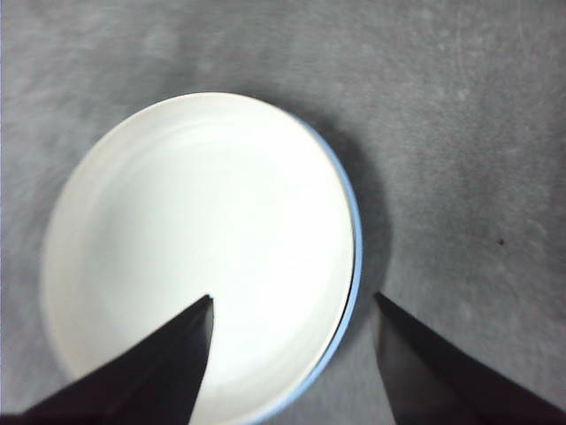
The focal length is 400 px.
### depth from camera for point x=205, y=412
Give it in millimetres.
222

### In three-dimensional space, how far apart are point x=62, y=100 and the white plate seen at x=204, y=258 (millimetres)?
225

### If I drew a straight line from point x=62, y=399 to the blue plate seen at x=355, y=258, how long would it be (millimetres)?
149

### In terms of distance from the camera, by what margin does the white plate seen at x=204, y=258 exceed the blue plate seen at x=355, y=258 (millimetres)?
58

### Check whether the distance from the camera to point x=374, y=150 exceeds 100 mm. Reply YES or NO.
YES

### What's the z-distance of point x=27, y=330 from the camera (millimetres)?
317

